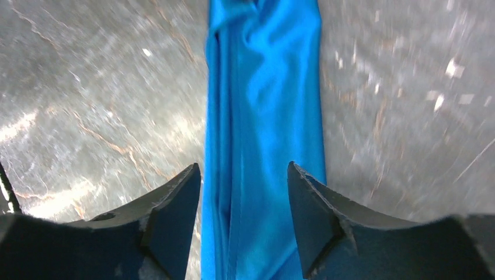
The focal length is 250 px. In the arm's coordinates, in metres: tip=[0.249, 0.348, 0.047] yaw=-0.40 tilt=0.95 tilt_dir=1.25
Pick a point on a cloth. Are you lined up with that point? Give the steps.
Cloth: pixel (263, 116)
Going straight down, the gripper lands at: (249, 166)
Offset right in the picture ≈ 0.011 m
Offset up in the picture ≈ 0.036 m
Picture right, in the arm's axes = (cos(yaw), sin(yaw)) = (cos(-0.40), sin(-0.40)) = (0.921, -0.389)
Picture up, in the arm's axes = (-sin(yaw), cos(yaw)) = (0.389, 0.921)
Move = offset right × picture right + offset up × picture up = 0.011 × (0.921, -0.389) + 0.036 × (0.389, 0.921) = (0.024, 0.029) m
Goal = tip + move = (0.249, 0.348) + (0.024, 0.029) = (0.273, 0.377) m
Length of the move = √(0.024² + 0.029²) = 0.038 m
Lined up (within 0.02 m)? 0.038 ≥ 0.02, so no
